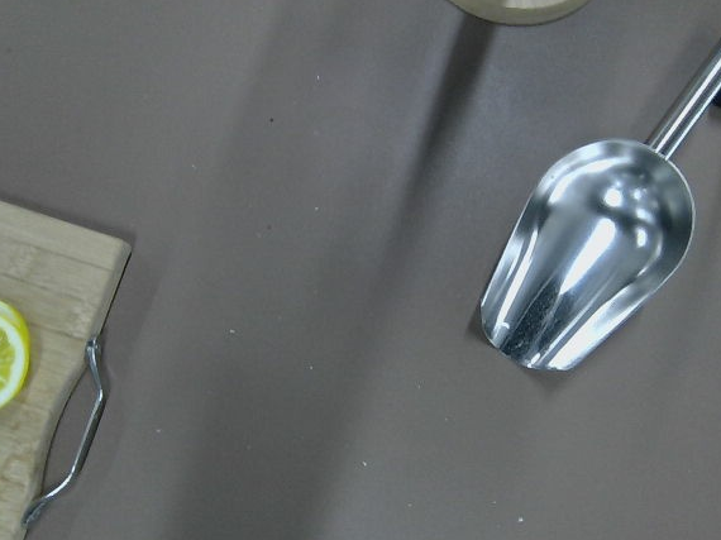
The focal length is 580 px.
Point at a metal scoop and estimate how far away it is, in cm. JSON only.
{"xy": [588, 273], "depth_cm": 36.0}
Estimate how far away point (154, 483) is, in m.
0.36
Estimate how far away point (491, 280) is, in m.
0.38
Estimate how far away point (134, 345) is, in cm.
36.8
